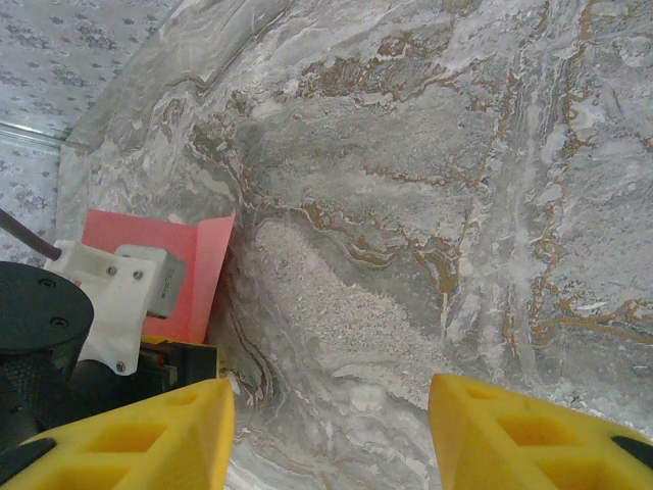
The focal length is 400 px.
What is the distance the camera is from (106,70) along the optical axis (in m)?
0.602

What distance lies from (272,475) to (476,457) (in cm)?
24.7

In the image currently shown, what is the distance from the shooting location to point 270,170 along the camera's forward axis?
308 mm

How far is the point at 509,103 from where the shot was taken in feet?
0.624

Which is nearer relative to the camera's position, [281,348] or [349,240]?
[349,240]

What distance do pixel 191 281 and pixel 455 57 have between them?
25.9 cm

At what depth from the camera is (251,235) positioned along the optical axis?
31.6 centimetres

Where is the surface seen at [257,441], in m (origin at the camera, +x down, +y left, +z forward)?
(0.141, 0.051, 0.286)

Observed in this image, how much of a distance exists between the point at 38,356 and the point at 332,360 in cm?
15.4

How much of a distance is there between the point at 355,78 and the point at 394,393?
195mm

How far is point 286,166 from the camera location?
11.66 inches

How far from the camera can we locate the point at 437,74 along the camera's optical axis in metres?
0.218

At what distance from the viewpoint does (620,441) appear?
0.201 ft

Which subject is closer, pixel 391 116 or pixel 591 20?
pixel 591 20

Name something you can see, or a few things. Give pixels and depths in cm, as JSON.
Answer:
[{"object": "paper", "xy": [209, 265], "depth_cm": 33.0}]

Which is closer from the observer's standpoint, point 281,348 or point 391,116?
point 391,116

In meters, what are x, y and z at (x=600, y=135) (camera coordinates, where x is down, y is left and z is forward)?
(-0.046, -0.113, 0.163)

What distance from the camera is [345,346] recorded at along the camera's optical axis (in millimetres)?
242
